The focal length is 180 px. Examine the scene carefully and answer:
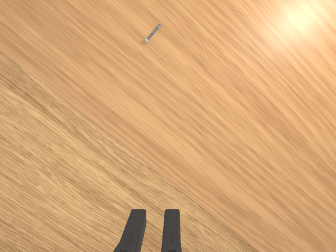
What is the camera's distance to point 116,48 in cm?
27.7

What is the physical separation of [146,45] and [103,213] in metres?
1.344

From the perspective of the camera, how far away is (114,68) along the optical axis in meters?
0.281

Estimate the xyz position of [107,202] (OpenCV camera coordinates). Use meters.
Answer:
(-0.435, 0.554, 1.282)

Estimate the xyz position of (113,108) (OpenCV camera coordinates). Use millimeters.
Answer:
(-86, -28, 291)

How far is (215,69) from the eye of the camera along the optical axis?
0.904ft

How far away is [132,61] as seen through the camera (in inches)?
10.97

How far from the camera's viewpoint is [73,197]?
1283 millimetres

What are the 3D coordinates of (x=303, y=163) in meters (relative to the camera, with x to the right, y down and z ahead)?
(0.237, 0.065, 0.294)

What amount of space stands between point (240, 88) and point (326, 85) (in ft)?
0.457

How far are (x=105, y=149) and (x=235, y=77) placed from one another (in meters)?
1.099

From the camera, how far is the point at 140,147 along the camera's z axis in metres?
0.300

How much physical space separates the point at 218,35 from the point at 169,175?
9.31 inches

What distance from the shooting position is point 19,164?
4.121 feet

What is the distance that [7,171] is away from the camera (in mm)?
1267

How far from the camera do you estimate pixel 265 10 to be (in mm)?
260
